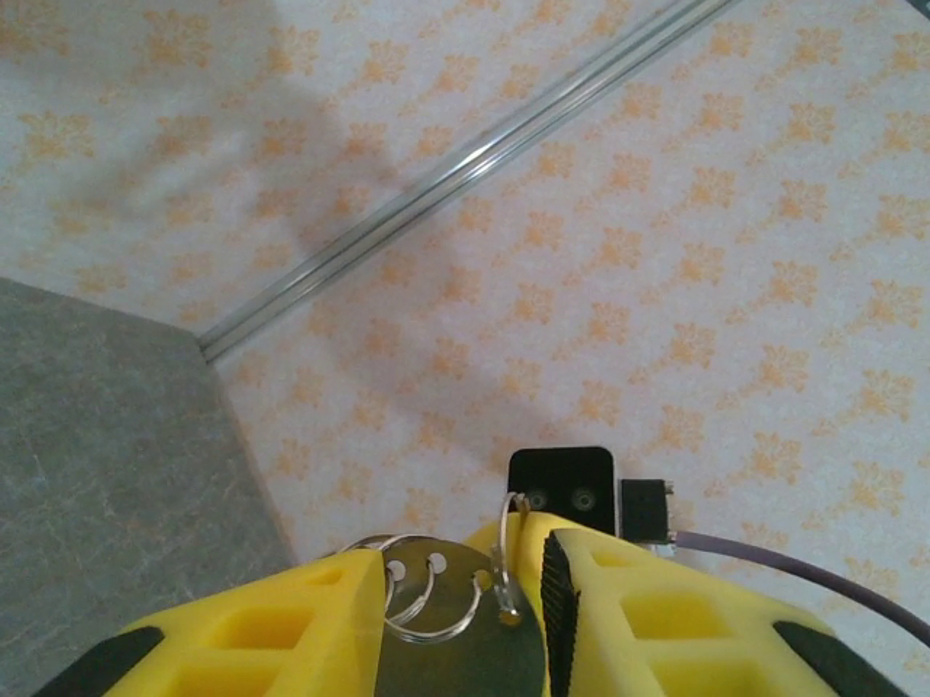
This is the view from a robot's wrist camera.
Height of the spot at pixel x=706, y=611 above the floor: 0.39 m
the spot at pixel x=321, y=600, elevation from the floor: 0.36 m
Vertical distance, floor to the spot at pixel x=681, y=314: 0.54 m
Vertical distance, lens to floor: 0.40 m
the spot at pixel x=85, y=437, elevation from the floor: 0.00 m
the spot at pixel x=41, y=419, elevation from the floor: 0.00 m
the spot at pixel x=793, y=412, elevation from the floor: 0.57 m
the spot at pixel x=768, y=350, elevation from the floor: 0.59 m
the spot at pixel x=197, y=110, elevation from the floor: 0.25 m
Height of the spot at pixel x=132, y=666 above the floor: 0.35 m
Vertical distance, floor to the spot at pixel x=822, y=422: 0.59 m
